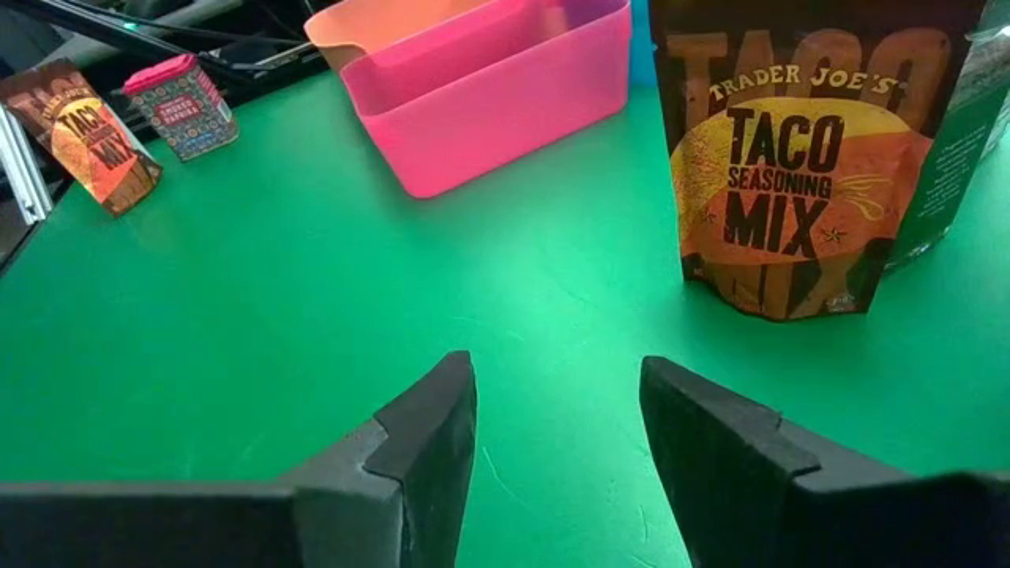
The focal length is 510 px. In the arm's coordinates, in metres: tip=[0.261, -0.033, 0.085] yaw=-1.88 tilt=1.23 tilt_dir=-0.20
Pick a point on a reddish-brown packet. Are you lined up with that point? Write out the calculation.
Reddish-brown packet: at (808, 84)
Where the gripper would land if lowered vertically: (619, 541)
Offset right in the image ≈ 0.079 m
Offset up in the image ≈ 0.076 m
Image right, in the arm's axes = (cos(yaw), sin(yaw)) = (cos(-1.88), sin(-1.88)) = (-0.304, -0.953)
Image up, in the arm's axes = (-sin(yaw), cos(yaw)) = (0.953, -0.304)
Move = offset right × image right + offset up × image up = 0.079 × (-0.304, -0.953) + 0.076 × (0.953, -0.304) = (0.048, -0.098) m
Target = tip + move = (0.261, -0.033) + (0.048, -0.098) = (0.309, -0.131) m
Distance to move = √(0.048² + (-0.098)²) = 0.109 m
Lined up (within 0.02 m)? 0.109 ≥ 0.02, so no
